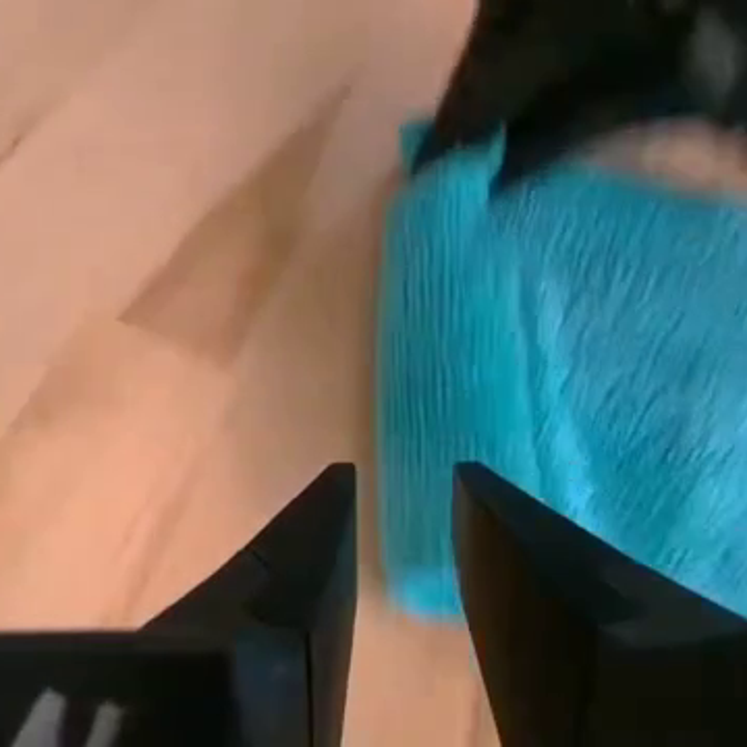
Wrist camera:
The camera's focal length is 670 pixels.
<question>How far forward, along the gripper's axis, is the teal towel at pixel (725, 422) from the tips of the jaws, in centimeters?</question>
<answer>That'd be 8.0 cm.</answer>
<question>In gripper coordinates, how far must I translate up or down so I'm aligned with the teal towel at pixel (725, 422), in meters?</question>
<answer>The gripper should go 0.024 m down.</answer>
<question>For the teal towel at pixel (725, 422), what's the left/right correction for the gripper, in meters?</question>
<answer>Probably 0.099 m to the right.</answer>
